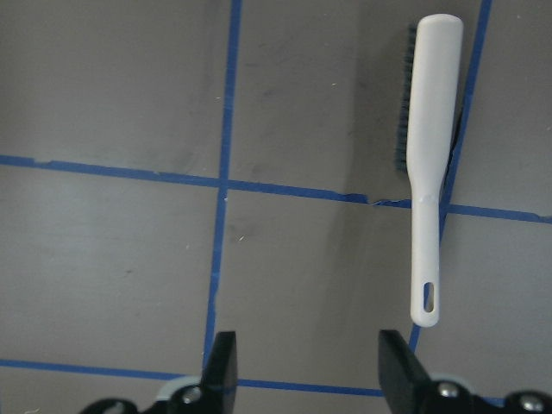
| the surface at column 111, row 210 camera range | 16.4 inches |
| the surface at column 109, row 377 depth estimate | 18.4 inches |
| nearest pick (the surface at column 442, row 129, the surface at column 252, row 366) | the surface at column 442, row 129 |
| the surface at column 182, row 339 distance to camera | 18.0 inches |
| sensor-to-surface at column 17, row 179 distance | 16.0 inches |
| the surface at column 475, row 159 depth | 16.3 inches |
